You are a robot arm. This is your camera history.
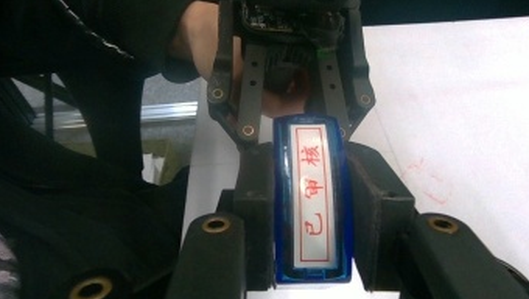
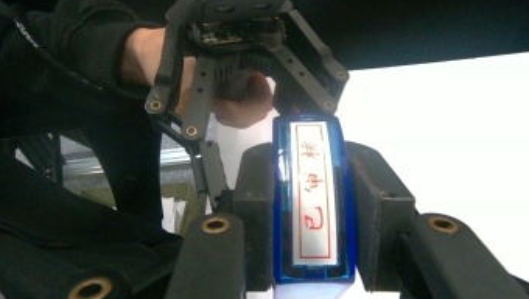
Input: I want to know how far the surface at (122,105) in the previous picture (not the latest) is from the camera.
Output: 44.3 cm
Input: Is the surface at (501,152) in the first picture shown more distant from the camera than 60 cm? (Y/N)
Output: N
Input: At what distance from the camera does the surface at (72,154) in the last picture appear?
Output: 149.3 cm
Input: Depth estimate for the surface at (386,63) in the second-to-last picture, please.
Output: 43.2 cm
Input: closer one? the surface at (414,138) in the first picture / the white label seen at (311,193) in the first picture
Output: the white label seen at (311,193) in the first picture
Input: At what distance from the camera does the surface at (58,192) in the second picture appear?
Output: 38.0 cm
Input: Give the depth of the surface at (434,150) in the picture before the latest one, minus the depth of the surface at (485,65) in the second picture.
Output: -12.8 cm
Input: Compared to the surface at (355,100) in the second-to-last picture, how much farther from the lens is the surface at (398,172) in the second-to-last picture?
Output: 14.0 cm
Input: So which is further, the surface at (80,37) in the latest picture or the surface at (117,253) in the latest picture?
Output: the surface at (117,253) in the latest picture
